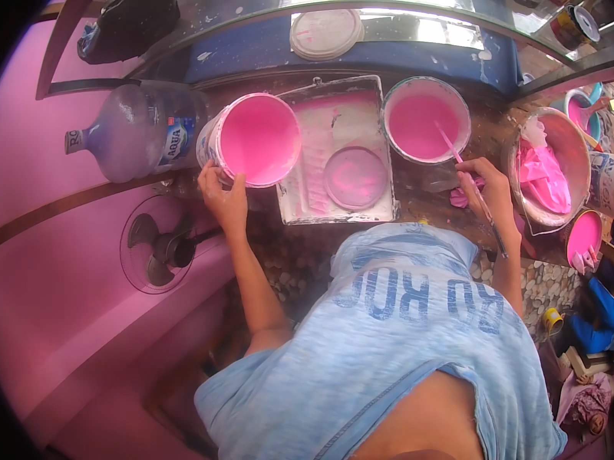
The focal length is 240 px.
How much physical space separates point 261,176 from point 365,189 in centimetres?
25.0

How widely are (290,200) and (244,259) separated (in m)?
0.281

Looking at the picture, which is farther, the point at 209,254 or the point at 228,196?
the point at 209,254

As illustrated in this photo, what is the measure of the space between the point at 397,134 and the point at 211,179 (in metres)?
0.373

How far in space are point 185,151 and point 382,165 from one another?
51.3 cm

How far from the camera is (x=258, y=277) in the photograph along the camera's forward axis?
1.251ft

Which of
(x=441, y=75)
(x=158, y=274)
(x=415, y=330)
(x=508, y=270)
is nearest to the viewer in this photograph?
(x=415, y=330)

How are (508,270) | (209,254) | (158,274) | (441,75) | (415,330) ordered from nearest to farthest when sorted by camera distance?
(415,330) < (508,270) < (441,75) < (158,274) < (209,254)

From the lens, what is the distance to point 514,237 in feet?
0.811

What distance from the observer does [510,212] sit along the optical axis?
249 mm

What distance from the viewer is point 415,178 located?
1.712 ft

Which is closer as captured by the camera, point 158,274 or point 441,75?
point 441,75

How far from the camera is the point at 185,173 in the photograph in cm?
74.5

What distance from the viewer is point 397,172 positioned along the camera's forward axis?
535 mm

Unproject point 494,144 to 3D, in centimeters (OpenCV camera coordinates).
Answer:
(44.7, -21.1, 40.7)

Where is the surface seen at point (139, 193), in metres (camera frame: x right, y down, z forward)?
(-0.717, -0.156, 0.812)

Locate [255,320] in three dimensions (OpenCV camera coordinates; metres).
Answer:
(-0.089, 0.151, 0.373)

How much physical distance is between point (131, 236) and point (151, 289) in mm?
304

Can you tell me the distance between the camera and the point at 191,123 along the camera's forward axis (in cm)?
53.4

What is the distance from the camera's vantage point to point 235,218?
36.2 cm

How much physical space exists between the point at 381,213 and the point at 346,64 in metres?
0.367

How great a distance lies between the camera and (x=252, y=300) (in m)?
0.373
